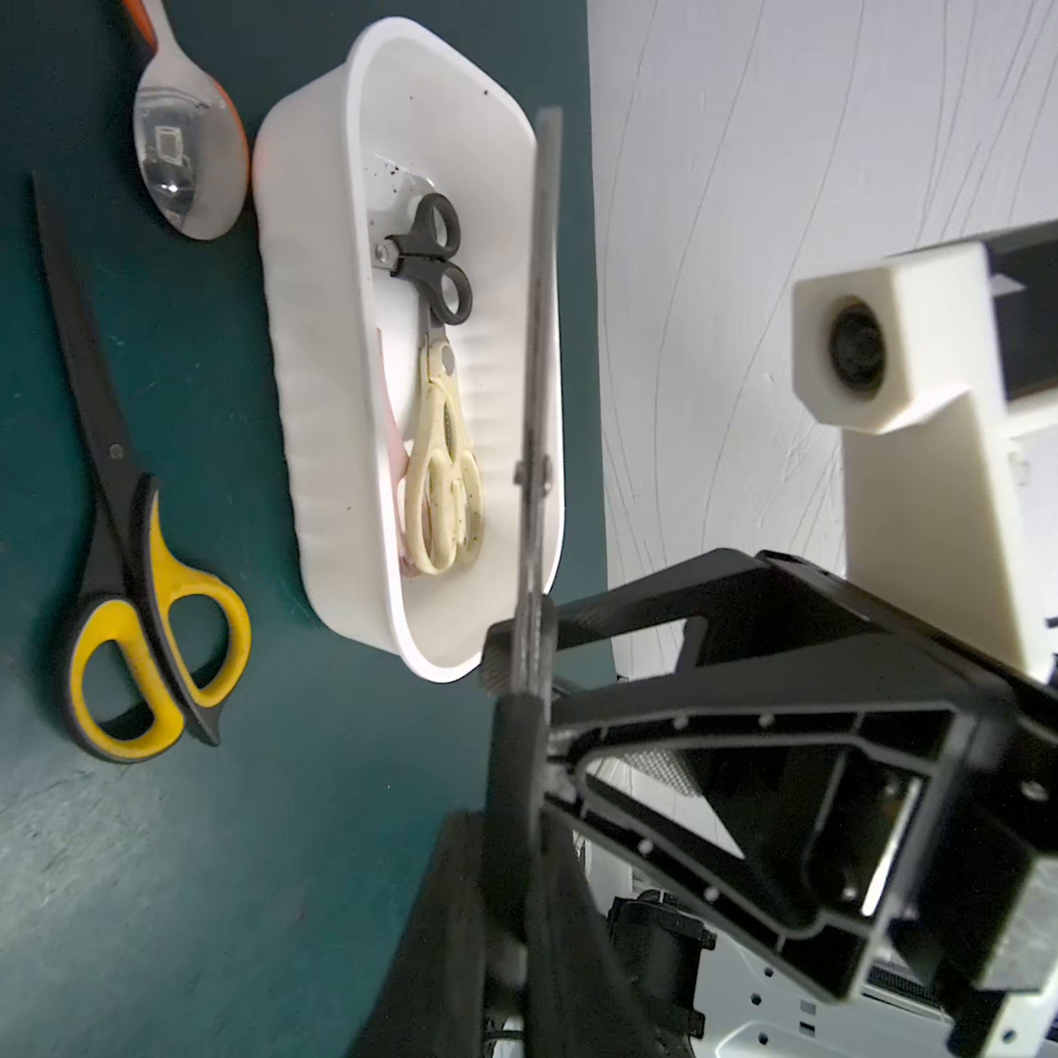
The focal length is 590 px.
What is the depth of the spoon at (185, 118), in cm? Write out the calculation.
True size ≈ 3.5 cm
Opposite edges: (133, 123), (238, 114)
Apparent size = √((238 - 133)² + (123 - 114)²) = 105 px
Distance = focal length · true size / apparent size = 590 · 3.5 / 105 = 19.7 cm
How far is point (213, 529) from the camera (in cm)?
22.2
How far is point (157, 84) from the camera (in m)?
0.19
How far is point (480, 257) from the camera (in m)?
0.33
